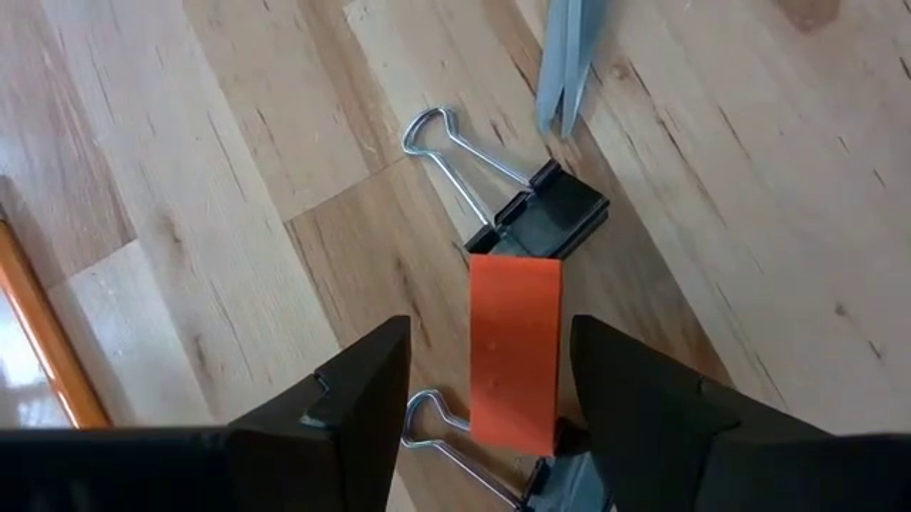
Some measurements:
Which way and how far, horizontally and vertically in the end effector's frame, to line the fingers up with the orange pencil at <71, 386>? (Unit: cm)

Aligning the claw with the orange pencil at <71, 386> in the gripper's frame takes 12.7 cm to the left and 2.7 cm down.

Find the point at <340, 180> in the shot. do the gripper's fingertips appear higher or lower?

In the shot, the gripper's fingertips appear lower than the point at <340, 180>.

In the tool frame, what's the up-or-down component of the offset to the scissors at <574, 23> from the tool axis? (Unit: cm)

Moving 7.3 cm up aligns it.

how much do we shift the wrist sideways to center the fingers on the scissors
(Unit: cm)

It comes to 2.1 cm to the right.

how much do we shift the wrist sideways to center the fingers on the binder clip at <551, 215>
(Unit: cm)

Roughly 1.3 cm to the right for the binder clip at <551, 215>.

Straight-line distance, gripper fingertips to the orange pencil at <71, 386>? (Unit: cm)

13.1 cm.

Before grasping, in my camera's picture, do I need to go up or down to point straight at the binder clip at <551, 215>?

Move the hand up.

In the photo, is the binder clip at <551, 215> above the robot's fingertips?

Yes.

